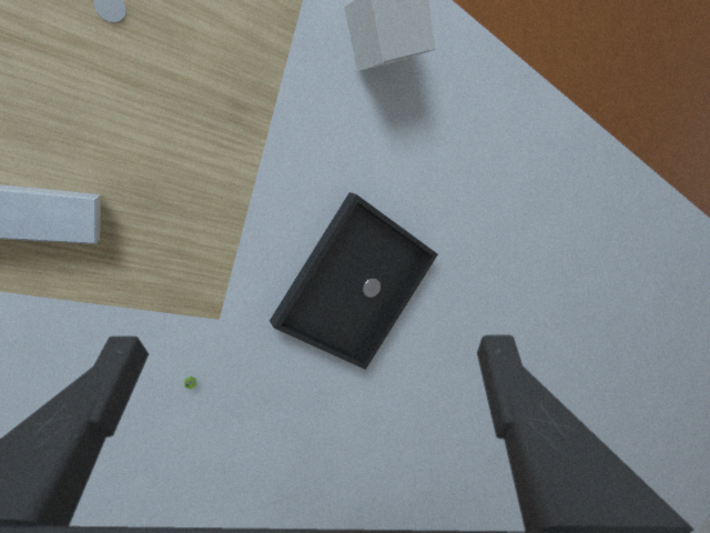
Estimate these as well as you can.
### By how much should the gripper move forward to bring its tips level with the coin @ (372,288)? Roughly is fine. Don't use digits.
Twenty-one centimetres

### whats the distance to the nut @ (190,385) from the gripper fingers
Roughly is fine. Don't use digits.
Twenty-nine centimetres

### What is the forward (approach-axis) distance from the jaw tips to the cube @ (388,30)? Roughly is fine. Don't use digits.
Twenty-seven centimetres

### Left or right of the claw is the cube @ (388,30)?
Right

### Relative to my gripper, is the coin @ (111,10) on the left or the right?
Left

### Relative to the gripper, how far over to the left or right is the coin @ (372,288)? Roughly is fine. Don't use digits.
Right: three centimetres

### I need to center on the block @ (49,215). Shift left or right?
Left

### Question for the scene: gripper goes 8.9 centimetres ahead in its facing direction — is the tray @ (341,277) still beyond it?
Yes

